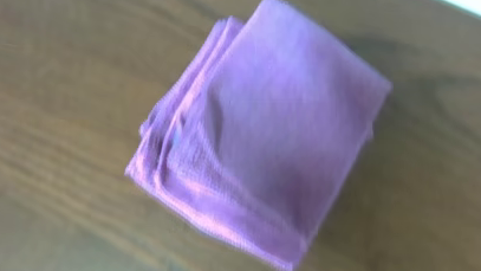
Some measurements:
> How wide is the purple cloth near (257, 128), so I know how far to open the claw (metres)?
Roughly 0.150 metres.
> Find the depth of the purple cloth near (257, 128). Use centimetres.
Roughly 27.4 centimetres.
